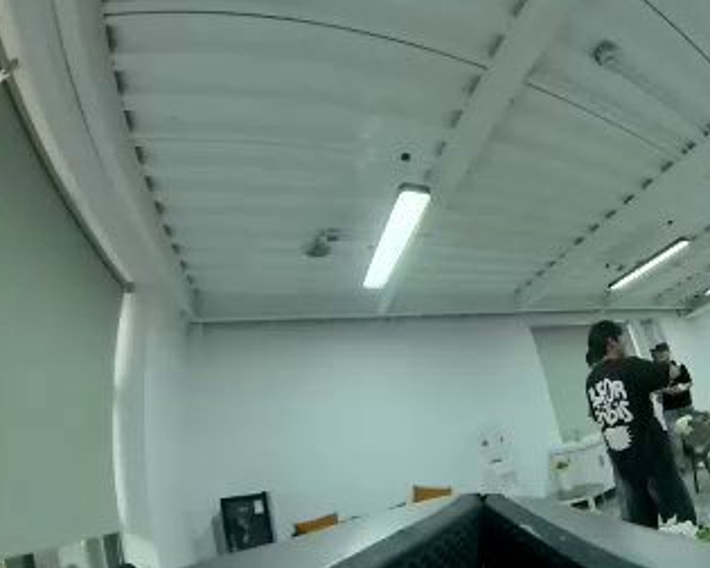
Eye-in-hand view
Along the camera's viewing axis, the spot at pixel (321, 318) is 4484 mm out.
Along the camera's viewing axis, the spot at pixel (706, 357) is 4217 mm out.
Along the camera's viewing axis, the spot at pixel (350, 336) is 4415 mm out.
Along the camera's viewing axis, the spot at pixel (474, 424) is 3930 mm out.
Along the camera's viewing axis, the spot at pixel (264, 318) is 4228 mm out.
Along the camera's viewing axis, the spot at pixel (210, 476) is 3452 mm out.
